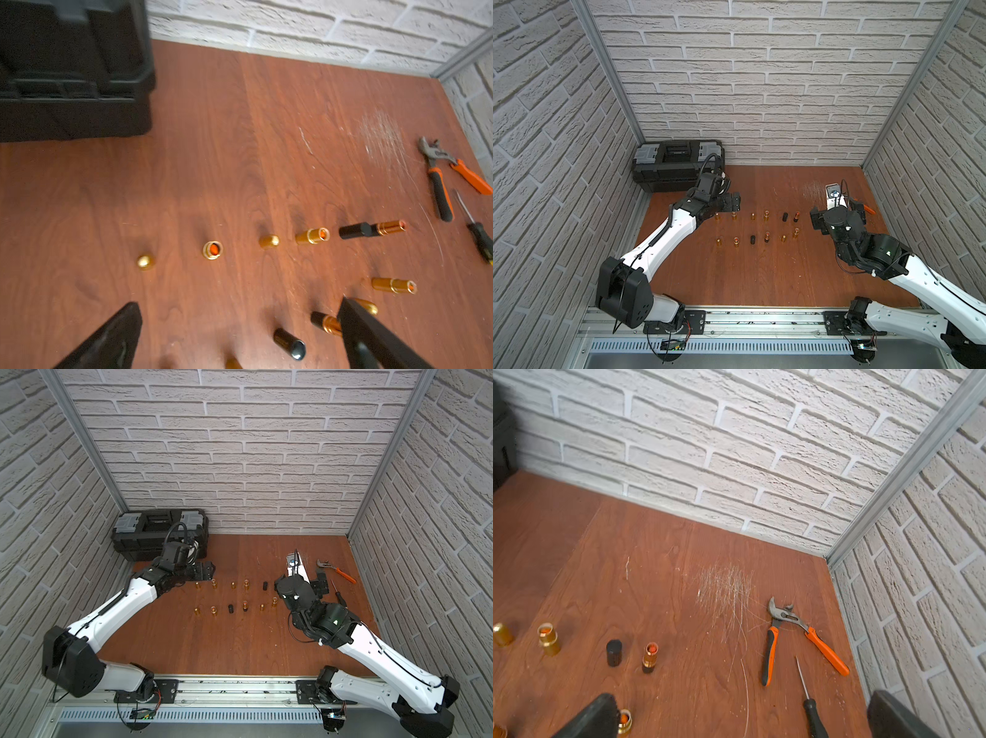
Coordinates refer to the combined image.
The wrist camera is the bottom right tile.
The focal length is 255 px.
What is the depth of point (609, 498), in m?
0.594
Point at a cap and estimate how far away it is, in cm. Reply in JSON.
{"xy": [613, 651], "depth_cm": 35.2}
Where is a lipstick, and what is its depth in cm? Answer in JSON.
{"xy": [650, 657], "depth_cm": 36.1}
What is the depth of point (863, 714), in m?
0.495
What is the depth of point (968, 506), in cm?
39.6
